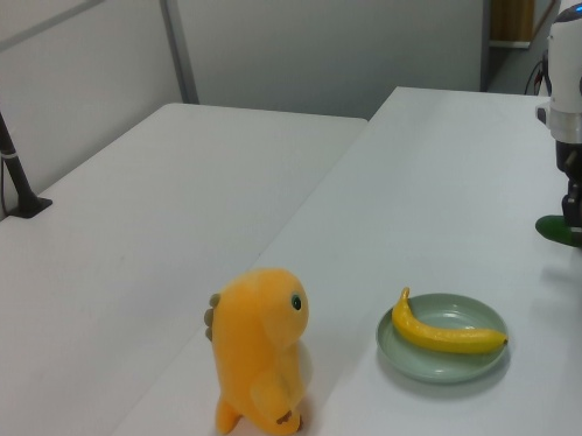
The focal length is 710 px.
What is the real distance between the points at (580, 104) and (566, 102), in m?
0.020
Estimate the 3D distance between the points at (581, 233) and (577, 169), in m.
0.114
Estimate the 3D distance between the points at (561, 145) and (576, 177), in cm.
5.4
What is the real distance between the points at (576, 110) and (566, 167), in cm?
9.8
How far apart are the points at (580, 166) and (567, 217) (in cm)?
8.1
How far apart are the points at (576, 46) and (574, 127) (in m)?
0.116
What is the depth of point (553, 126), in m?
1.043
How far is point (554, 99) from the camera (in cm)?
101.7
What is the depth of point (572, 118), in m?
1.004
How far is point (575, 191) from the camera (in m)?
1.068
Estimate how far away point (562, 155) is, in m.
1.060
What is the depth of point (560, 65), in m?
0.972
